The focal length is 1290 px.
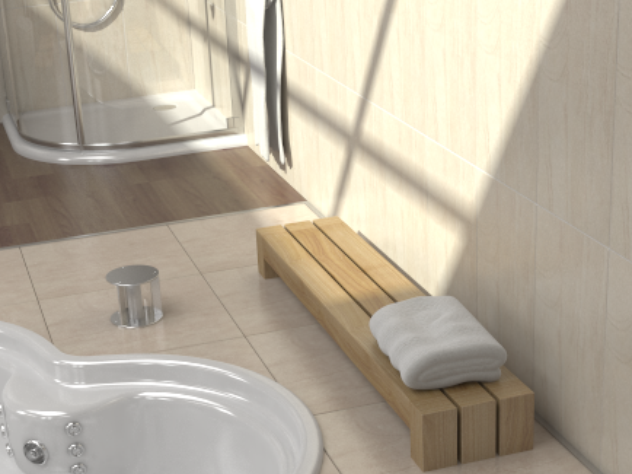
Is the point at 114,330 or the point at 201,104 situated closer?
the point at 114,330

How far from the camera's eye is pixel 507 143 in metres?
2.94

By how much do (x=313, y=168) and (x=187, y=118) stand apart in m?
0.93

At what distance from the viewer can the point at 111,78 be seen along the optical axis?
5005 millimetres

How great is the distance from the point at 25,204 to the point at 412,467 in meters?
2.33

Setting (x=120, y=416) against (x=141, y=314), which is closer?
(x=120, y=416)

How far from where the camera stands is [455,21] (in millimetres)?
3115

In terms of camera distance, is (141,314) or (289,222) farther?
(289,222)

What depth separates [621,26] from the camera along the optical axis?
7.93 ft

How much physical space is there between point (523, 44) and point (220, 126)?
2.54 m

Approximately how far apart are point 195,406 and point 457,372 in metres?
0.76

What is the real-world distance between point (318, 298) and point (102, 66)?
202cm

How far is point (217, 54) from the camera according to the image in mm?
5103

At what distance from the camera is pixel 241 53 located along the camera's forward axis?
5101 millimetres

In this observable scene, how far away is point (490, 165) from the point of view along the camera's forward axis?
3.05 m

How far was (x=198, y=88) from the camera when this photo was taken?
5.12 m

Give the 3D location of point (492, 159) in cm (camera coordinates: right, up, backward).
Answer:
(41, 18, -303)

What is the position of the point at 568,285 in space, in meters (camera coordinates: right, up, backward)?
(0.53, -0.10, -2.76)

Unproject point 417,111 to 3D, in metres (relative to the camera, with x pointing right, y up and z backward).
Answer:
(0.26, 0.33, -3.43)

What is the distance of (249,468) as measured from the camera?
10.5 ft

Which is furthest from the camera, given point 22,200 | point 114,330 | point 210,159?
point 210,159

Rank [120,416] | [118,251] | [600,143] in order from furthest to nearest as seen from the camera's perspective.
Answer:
[118,251], [120,416], [600,143]

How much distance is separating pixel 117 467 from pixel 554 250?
50.7 inches
